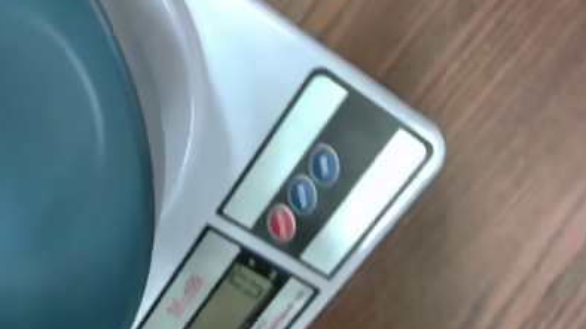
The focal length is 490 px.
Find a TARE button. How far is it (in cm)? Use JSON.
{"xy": [323, 161], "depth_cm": 18.2}
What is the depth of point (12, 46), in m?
0.157
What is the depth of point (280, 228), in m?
0.193
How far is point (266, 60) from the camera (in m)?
0.170
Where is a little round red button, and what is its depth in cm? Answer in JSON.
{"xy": [280, 221], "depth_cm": 19.1}
